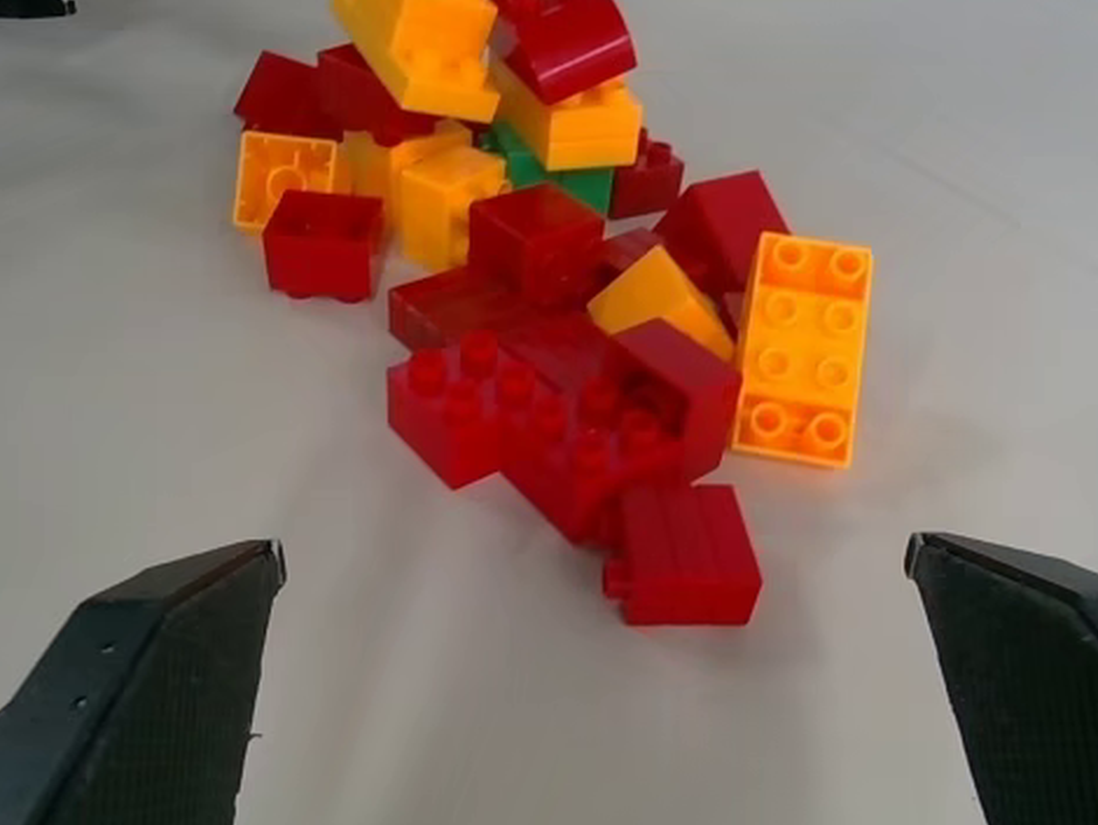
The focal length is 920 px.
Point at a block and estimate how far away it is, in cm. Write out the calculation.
Location: (559, 36)
Edges: (498, 55), (614, 1)
Span in pixels = √((614 - 498)² + (55 - 1)²) = 128 px
Real span ≈ 3.9 cm
Depth = focal length × real span / span in pixels = 920 × 3.9 / 128 = 28.0 cm
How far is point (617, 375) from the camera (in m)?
0.237
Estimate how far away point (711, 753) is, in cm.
18.2
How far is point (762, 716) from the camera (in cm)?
18.9
